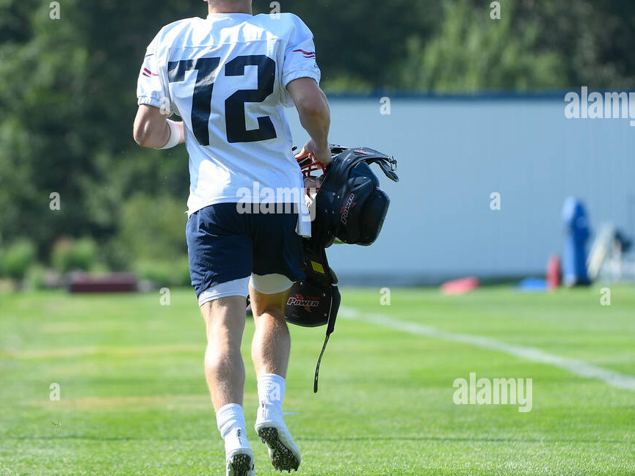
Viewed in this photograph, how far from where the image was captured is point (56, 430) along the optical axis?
8.01 m

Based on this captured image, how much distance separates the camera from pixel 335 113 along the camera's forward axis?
126ft

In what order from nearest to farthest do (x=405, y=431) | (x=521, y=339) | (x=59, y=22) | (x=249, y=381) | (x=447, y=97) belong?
1. (x=405, y=431)
2. (x=249, y=381)
3. (x=521, y=339)
4. (x=447, y=97)
5. (x=59, y=22)

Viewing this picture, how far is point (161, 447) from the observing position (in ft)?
23.8

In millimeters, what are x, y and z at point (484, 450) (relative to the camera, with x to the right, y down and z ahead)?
(871, 1109, 6993)

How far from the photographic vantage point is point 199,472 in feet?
20.7

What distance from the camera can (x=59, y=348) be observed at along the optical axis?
15.1 metres

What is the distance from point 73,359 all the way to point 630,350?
5571 mm

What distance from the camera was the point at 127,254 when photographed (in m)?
44.4

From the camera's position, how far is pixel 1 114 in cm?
4779

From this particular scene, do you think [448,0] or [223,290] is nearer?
[223,290]

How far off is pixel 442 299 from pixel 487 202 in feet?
39.0

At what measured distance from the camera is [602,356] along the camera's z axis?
42.0 ft

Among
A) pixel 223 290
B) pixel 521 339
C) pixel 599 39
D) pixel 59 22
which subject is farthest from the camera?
pixel 599 39

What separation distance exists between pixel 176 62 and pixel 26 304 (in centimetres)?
2251

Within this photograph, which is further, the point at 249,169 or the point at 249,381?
the point at 249,381

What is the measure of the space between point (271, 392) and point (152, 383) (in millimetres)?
5278

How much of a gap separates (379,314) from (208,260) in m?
15.7

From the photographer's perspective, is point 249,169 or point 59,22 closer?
point 249,169

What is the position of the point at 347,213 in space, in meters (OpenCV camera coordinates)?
(0.14, -0.11, 6.12)

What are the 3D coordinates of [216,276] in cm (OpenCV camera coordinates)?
(-43, 16, 568)

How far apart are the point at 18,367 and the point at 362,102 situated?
85.8 ft

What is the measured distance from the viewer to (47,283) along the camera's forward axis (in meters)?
39.1
